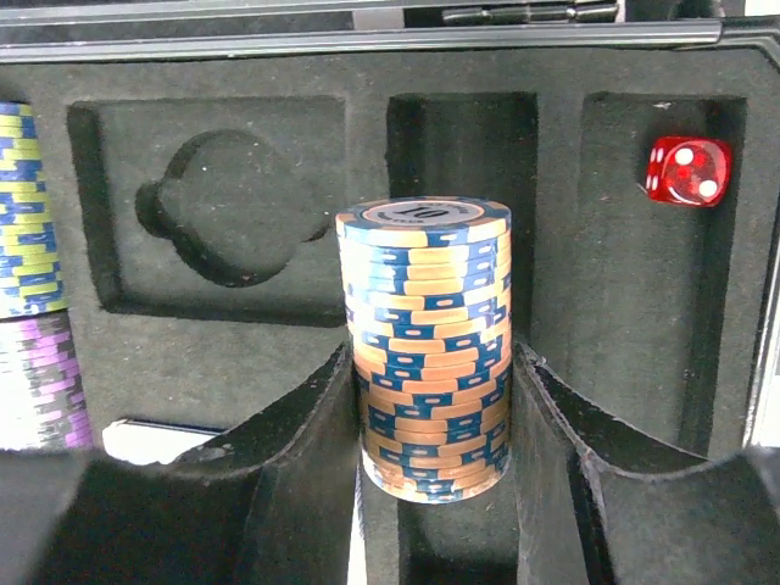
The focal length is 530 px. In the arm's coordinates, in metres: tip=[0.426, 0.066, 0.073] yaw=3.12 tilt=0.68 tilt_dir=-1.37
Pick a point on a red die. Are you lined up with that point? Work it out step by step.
Red die: pixel (687, 167)
Spot straight below the gripper: (437, 353)
Gap right in the image ≈ 0.065 m
Gap up in the image ≈ 0.051 m
Image right, in the arm's axes = (cos(yaw), sin(yaw)) = (cos(3.12), sin(3.12)) = (-1.000, 0.022)
Image up, in the arm's axes = (-sin(yaw), cos(yaw)) = (-0.022, -1.000)
Move = gap right × image right + gap up × image up = 0.065 × (-1.000, 0.022) + 0.051 × (-0.022, -1.000) = (-0.066, -0.050) m
Target = tip + move = (0.426, 0.066) + (-0.066, -0.050) = (0.360, 0.016) m
Length of the move = √((-0.066)² + (-0.050)²) = 0.083 m
Lined up (within 0.02 m)? 0.083 ≥ 0.02, so no
